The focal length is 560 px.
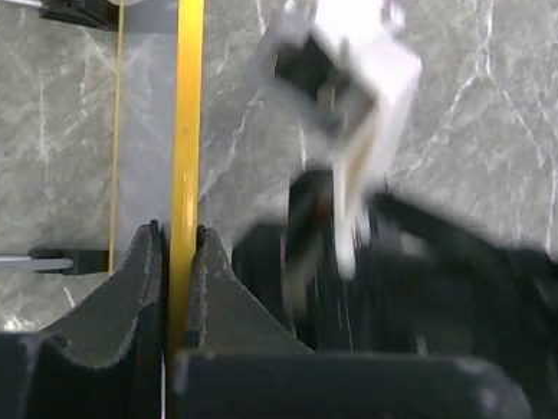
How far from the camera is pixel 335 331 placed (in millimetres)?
156

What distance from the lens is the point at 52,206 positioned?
0.318 metres

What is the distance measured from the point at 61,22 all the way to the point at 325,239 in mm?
241

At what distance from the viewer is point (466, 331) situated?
0.167m

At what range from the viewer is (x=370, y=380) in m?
0.034

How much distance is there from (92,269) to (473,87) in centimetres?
37.3

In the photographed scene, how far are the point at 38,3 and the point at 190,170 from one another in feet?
0.838

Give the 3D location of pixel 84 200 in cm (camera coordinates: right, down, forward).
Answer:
(-11.7, -0.5, 32.8)

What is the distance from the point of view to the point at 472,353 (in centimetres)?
16.4

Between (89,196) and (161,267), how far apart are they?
23.5 cm

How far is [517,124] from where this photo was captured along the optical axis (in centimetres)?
55.0

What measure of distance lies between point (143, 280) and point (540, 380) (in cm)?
11.3

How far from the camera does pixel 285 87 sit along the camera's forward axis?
0.158 meters

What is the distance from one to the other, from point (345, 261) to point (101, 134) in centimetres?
22.1

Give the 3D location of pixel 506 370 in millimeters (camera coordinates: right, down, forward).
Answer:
(60, 43, 161)

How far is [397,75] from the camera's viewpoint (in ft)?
0.493

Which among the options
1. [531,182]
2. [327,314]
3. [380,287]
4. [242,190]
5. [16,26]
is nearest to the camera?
[327,314]

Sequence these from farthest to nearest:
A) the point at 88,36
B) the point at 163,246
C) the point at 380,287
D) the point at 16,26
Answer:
the point at 88,36 → the point at 16,26 → the point at 380,287 → the point at 163,246

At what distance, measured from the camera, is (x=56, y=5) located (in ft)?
1.015

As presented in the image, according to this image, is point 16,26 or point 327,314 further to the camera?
point 16,26

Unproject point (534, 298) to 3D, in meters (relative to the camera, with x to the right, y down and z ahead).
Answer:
(0.071, 0.025, 0.168)

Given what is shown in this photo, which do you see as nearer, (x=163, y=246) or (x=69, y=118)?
(x=163, y=246)
